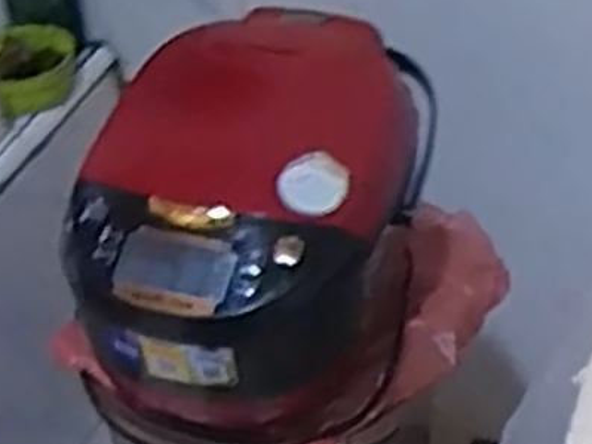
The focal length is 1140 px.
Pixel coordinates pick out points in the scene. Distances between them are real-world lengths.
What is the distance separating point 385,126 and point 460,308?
0.733 feet

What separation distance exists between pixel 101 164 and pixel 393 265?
0.281 metres

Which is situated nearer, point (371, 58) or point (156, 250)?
point (156, 250)

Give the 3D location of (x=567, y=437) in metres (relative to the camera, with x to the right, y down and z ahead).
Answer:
(0.186, 0.148, 0.775)

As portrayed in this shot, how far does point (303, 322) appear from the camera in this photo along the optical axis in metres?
0.861

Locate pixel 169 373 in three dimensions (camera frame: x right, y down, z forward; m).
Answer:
(-0.098, 0.117, 0.871)

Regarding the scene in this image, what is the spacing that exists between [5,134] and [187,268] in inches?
21.27

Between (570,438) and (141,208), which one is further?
(141,208)

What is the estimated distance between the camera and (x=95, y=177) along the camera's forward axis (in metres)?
0.953

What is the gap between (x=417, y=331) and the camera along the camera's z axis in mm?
1031

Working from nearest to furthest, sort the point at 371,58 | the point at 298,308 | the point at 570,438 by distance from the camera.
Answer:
the point at 570,438
the point at 298,308
the point at 371,58

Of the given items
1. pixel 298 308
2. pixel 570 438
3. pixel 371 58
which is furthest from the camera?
pixel 371 58

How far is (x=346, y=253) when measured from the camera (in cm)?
85.8

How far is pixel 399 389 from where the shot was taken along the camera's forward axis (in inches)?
39.84

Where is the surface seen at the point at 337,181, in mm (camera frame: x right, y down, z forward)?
(32, -30, 880)

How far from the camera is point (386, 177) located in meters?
0.921

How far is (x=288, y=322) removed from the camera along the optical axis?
33.69 inches

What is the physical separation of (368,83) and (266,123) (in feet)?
0.307

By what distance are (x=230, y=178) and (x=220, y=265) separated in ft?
0.548

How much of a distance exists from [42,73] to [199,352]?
2.055 ft

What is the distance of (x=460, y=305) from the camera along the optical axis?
1.081 meters

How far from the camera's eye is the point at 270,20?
3.459 ft
